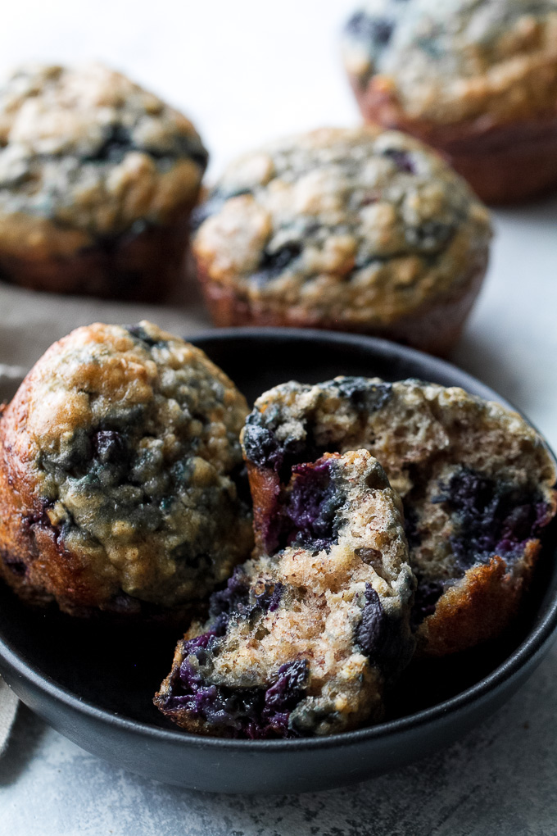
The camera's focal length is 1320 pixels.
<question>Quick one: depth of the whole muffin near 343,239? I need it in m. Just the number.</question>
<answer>0.362</answer>
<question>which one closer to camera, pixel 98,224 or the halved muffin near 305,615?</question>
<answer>halved muffin near 305,615</answer>
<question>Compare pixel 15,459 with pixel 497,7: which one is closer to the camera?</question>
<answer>pixel 15,459</answer>
